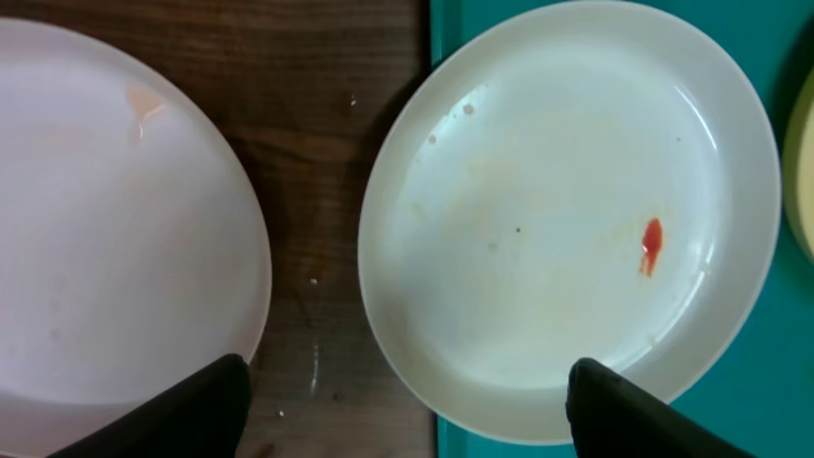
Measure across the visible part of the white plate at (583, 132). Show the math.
Physical size: about 18.7 cm
Edge pixels: (365, 300), (771, 137)
Size in pixels = sqrt((771 - 365)^2 + (300 - 137)^2) = 437 px
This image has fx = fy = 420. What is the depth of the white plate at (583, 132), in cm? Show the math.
Depth = focal length * physical size / size in pixels = 420 * 18.7 / 437 = 18.0 cm
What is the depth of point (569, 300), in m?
0.202
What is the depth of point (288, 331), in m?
0.204
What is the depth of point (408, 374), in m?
0.186
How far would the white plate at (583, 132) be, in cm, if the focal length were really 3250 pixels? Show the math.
Depth = focal length * physical size / size in pixels = 3250 * 18.7 / 437 = 139.1 cm
